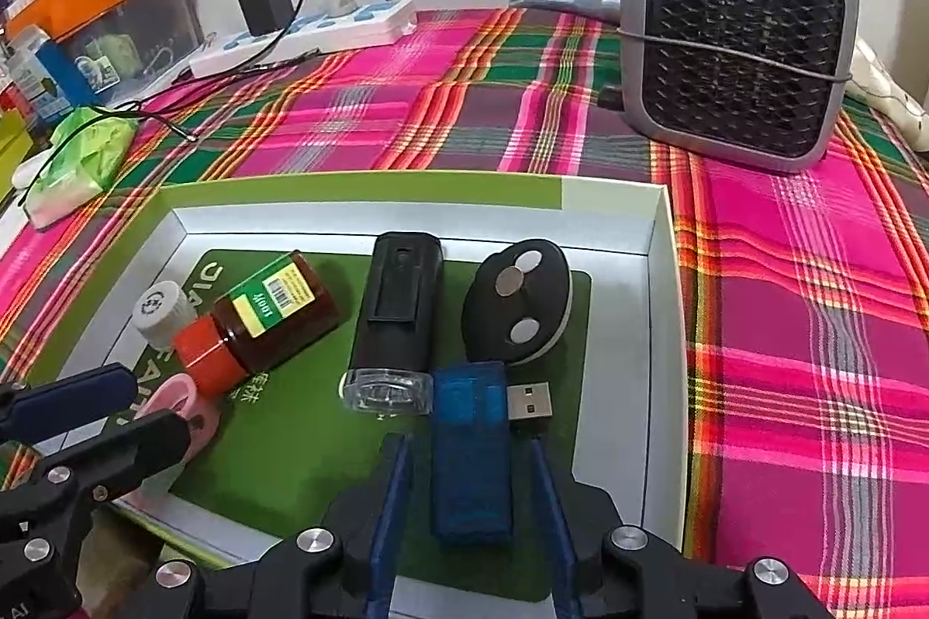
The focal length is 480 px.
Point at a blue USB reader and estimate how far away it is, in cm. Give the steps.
Position in the image: (471, 465)
Edges: (433, 454), (509, 453)
Apparent size = sqrt((509 - 433)^2 + (454 - 453)^2) = 76 px
Physical size: about 2.1 cm
Distance from the camera = focal length * physical size / apparent size = 480 * 2.1 / 76 = 13.3 cm
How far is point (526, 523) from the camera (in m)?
0.13
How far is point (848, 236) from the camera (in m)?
0.18
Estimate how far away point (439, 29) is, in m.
0.38
